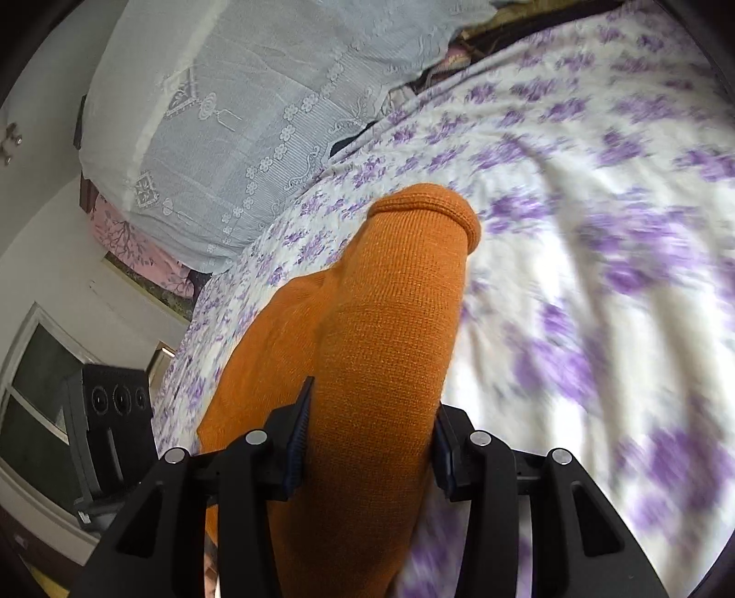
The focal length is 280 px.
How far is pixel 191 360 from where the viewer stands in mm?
679

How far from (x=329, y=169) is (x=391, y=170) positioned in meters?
0.278

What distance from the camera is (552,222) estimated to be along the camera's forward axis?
132mm

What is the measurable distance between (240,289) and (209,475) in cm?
60.2

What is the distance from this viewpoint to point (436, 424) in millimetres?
90

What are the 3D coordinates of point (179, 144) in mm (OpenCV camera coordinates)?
(-615, -541, 636)

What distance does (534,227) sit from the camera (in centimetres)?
14.1

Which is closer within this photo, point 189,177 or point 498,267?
point 498,267

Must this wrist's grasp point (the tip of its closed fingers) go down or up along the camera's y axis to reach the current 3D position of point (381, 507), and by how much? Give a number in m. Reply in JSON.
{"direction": "down", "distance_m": 0.028}

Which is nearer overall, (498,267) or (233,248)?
(498,267)

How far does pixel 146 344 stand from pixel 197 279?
622mm

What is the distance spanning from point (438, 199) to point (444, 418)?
89mm

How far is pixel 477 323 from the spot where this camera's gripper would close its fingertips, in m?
0.062

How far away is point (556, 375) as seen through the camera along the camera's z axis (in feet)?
0.303

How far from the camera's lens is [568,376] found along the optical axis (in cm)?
8.9

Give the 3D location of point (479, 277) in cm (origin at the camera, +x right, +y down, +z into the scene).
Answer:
(6.3, -2.0, 15.3)

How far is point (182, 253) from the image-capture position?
3.407ft

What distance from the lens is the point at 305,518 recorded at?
0.078 metres

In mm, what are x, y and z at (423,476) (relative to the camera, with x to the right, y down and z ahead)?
(19, 58, 86)

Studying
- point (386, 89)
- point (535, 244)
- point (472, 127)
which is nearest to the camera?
point (535, 244)

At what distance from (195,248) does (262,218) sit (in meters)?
0.395

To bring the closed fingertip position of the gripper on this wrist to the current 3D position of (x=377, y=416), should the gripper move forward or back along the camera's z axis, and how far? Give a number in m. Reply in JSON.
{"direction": "back", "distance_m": 0.045}

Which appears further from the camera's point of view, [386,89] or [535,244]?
[386,89]

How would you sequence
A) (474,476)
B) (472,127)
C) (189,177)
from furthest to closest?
(189,177), (472,127), (474,476)

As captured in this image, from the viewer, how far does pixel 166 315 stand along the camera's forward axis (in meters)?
1.527

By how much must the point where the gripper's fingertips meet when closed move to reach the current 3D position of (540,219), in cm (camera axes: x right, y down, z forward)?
(10.0, -9.2, 1.0)

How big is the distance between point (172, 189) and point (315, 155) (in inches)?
22.33
